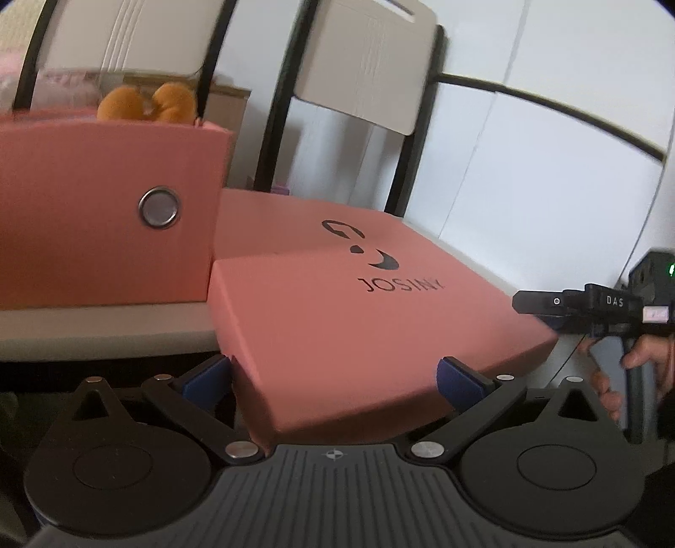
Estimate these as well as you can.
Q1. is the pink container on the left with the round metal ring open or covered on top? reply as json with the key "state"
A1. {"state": "open"}

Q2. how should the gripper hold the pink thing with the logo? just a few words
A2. gently, without crushing the sides

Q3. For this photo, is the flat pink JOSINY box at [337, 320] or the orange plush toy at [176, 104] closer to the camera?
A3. The flat pink JOSINY box, I think.

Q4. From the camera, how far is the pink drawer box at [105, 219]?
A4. It's 5.7 inches away.

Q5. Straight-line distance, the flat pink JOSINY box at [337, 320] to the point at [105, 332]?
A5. They're about 5.7 inches apart.

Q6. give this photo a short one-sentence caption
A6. a black gripper with blue pads reaches around a pink josiny box while a person holds another gripper on the right.

